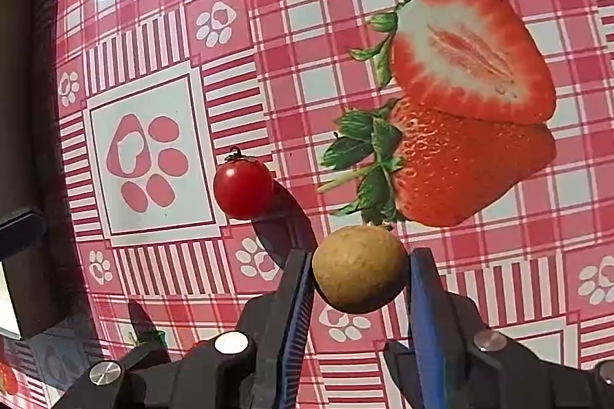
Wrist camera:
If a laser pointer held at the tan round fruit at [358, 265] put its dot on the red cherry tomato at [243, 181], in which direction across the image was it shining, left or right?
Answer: left
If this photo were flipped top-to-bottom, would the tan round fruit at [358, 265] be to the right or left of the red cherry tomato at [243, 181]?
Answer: right
